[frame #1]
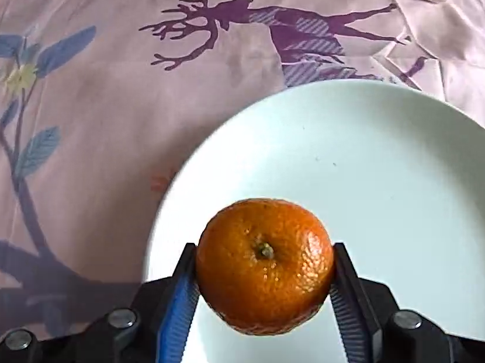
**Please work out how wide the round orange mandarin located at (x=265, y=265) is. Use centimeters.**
4.1

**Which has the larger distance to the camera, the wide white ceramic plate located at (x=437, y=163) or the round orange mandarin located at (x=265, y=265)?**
wide white ceramic plate

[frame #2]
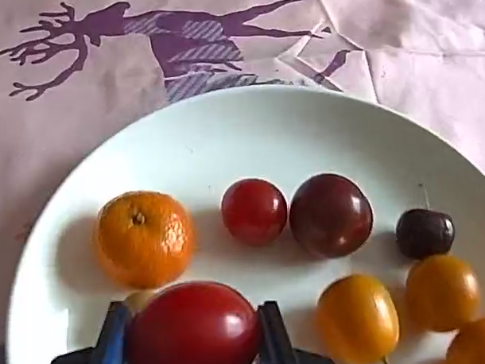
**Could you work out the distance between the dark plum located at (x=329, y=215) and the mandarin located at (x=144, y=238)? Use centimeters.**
8.2

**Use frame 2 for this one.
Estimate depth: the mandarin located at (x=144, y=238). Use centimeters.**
20.2

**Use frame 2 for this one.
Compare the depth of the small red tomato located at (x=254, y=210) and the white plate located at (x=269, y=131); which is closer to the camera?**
small red tomato

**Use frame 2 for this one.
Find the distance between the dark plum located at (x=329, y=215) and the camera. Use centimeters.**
21.1

